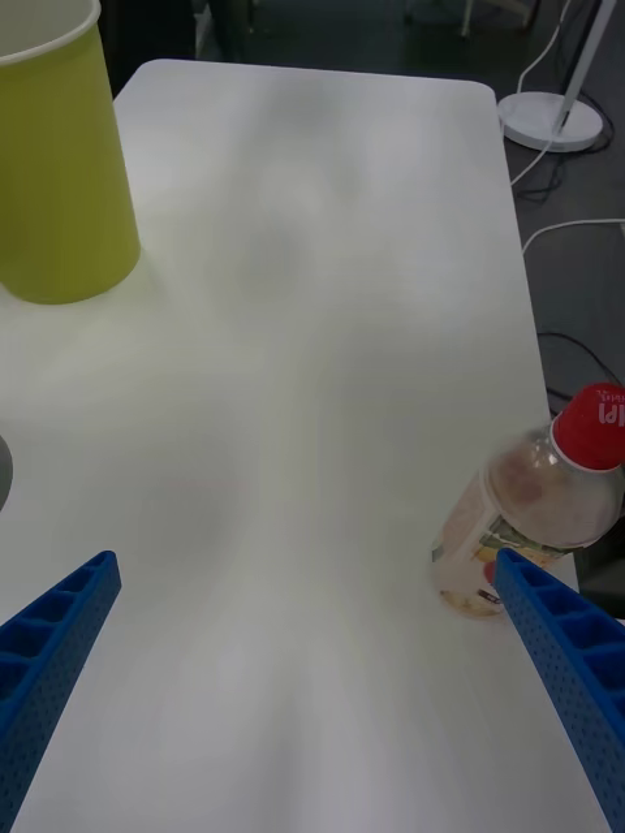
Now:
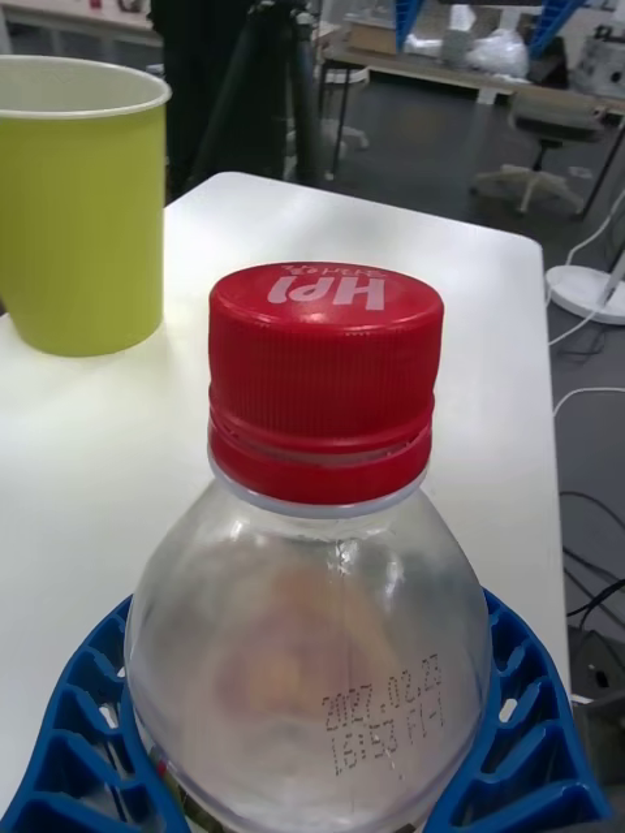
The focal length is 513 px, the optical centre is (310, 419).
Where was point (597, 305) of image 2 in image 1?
[552, 133]
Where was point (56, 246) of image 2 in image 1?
[27, 197]
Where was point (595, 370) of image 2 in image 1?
[556, 205]
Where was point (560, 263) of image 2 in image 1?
[511, 92]
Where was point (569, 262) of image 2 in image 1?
[520, 89]
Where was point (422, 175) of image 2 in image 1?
[349, 9]
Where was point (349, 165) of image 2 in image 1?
[266, 12]
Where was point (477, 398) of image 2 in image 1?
[452, 268]
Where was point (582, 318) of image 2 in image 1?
[539, 151]
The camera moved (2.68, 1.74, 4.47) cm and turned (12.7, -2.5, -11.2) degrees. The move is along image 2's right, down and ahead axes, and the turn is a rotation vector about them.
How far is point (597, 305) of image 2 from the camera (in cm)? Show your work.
Match in image 1: (552, 133)
Lens distortion: small
Without the rotation = (552, 133) rotated by (-12.7, 2.5, 11.2) degrees = (596, 312)
Parallax in y = 312 - 305 = 7 px, too small to triangulate
Depth: about 222.4 cm
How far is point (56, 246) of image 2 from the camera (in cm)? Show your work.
Match in image 1: (27, 197)
Lens distortion: small
Without the rotation = (27, 197) rotated by (-12.7, 2.5, 11.2) degrees = (108, 282)
Parallax in x = 108 - 56 = 52 px
Pixels from centre = 108 - 310 = -202 px
Depth = (focal length * move right - pixels from centre * move ahead) / parallax = (513 * 2.68 - (-202) * 4.47) / 52 = (1374.84 - (-902.94)) / 52 = 2277.78 / 52 = 43.8 cm
